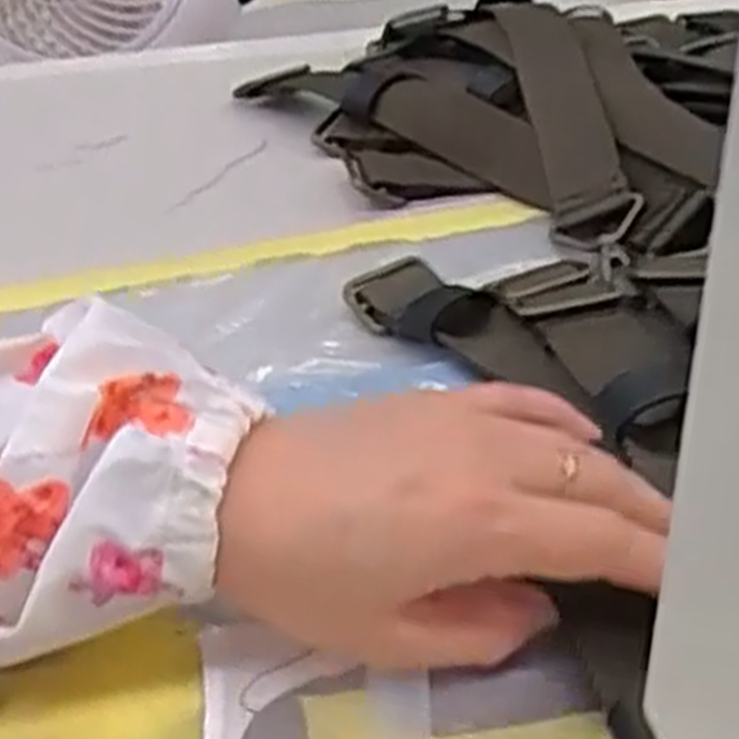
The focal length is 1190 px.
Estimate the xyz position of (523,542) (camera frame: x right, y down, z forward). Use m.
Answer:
(0.038, 0.042, 0.297)

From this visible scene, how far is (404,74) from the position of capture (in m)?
0.609

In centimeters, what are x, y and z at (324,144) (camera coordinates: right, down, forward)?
(-2.3, -11.5, 59.9)

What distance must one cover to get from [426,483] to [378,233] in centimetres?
25.4

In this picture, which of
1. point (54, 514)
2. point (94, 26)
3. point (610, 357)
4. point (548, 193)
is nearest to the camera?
point (54, 514)

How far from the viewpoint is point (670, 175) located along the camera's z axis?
0.517m

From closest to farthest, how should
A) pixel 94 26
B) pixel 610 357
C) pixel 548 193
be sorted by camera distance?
pixel 610 357
pixel 548 193
pixel 94 26

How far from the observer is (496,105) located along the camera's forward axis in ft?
1.886

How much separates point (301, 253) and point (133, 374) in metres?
0.224

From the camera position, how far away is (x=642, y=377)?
1.279 feet

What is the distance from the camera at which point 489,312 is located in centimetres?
44.7

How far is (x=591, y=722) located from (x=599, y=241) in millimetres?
245

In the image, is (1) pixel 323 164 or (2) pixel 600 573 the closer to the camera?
(2) pixel 600 573

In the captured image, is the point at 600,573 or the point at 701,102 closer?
the point at 600,573

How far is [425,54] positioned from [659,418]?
31.4cm

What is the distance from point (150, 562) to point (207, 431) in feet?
0.118

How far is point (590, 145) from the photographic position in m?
0.542

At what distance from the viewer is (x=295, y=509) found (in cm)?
30.0

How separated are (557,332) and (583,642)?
136 millimetres

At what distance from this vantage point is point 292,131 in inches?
24.45

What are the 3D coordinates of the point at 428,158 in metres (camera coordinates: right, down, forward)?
(0.028, -0.103, 0.572)

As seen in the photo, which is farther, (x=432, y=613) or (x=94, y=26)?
(x=94, y=26)

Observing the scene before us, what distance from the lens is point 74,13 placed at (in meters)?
0.779
